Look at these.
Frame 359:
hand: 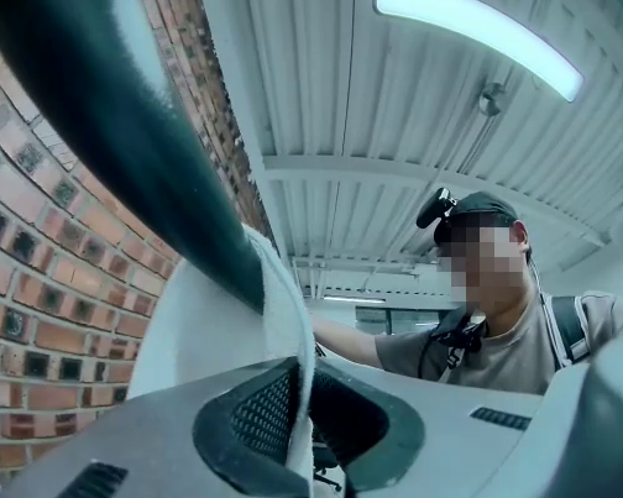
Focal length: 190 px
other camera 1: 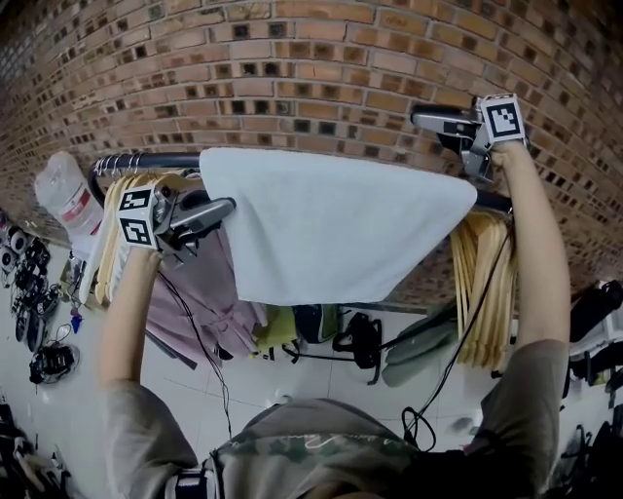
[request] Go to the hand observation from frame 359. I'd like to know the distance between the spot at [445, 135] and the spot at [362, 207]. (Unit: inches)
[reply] 40.9 inches
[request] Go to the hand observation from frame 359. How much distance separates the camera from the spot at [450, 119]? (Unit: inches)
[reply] 41.6 inches
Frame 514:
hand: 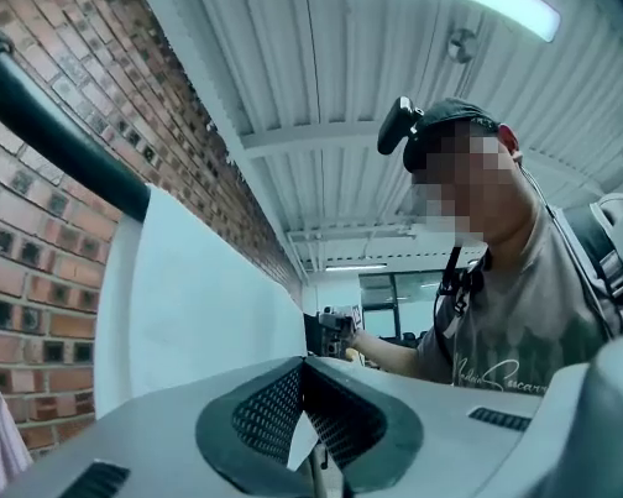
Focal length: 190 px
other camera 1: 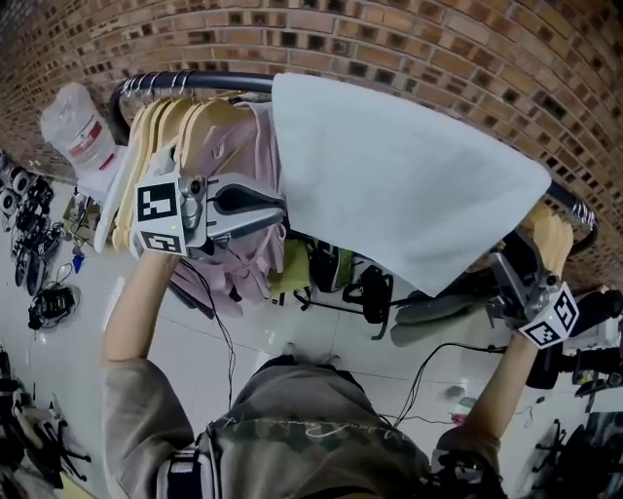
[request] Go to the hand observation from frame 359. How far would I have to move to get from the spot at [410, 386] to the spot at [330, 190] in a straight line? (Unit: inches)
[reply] 74.4 inches
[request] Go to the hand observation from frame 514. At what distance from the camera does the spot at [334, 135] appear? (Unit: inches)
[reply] 52.8 inches
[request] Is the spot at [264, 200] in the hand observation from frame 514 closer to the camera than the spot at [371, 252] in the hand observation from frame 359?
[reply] yes
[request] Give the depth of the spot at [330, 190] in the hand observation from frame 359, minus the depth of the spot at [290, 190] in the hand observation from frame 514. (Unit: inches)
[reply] -12.9 inches
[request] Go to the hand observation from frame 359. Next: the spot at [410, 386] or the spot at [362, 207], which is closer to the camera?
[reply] the spot at [410, 386]
